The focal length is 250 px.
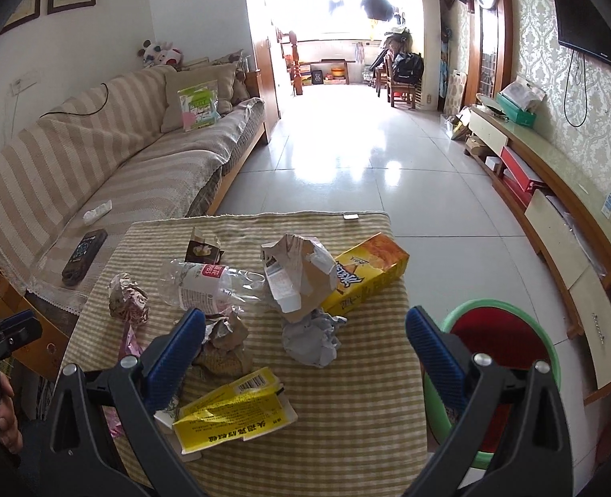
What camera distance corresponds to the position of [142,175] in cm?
79.1

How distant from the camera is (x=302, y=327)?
8.86 inches

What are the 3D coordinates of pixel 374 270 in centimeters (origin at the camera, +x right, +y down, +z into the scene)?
(8.1, 2.6, 28.3)

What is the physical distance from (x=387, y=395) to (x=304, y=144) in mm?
1752

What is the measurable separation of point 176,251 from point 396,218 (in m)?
0.938

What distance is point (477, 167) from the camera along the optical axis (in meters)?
1.356

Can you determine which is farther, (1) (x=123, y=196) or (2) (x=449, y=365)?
(1) (x=123, y=196)

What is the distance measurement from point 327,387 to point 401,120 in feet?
8.010

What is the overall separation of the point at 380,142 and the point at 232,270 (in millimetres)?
1725

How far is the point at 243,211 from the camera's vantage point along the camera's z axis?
1.192 metres

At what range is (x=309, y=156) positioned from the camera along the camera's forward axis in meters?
1.553

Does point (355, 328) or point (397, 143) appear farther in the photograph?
point (397, 143)

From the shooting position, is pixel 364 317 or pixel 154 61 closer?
pixel 364 317

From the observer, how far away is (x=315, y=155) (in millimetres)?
1555

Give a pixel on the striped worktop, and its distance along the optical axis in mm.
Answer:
[348,429], 194 mm

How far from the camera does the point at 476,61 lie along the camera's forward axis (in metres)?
1.278

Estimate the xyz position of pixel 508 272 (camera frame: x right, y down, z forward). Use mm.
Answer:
(854, 113, 775)

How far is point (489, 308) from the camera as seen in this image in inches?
11.47
